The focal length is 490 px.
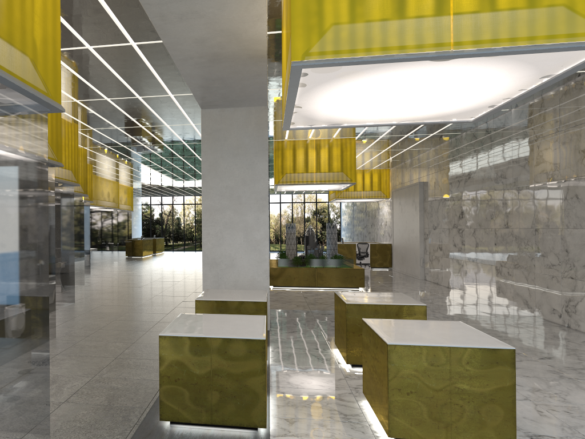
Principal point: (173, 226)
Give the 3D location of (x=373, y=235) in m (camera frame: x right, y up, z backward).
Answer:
(13.75, -0.57, -33.54)

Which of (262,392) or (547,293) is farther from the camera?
(547,293)

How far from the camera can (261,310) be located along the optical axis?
341 inches

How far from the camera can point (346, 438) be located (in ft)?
18.6

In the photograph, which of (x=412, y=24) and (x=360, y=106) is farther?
(x=360, y=106)

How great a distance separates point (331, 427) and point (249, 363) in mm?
1357

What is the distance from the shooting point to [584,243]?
11.2 m

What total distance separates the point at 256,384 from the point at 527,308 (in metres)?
12.0

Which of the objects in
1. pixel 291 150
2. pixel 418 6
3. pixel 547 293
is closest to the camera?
pixel 418 6

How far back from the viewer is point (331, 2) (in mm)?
4994

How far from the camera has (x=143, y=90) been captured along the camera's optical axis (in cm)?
1220

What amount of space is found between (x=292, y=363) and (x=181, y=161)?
17.5 meters

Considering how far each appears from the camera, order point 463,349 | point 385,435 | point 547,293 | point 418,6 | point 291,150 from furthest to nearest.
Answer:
point 291,150
point 547,293
point 385,435
point 463,349
point 418,6

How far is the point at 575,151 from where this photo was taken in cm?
1147

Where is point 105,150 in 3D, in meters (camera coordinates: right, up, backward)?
(-3.02, 3.37, -21.55)

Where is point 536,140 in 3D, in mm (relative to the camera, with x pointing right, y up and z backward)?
(9755, 2326, -13102)

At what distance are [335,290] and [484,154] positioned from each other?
22.8 feet

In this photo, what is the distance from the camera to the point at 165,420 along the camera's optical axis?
5934 mm

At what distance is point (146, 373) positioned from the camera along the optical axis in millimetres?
8226

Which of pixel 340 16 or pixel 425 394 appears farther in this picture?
pixel 425 394

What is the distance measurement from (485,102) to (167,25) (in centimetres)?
451

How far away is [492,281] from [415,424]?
12915 mm

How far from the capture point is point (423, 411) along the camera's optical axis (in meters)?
5.37
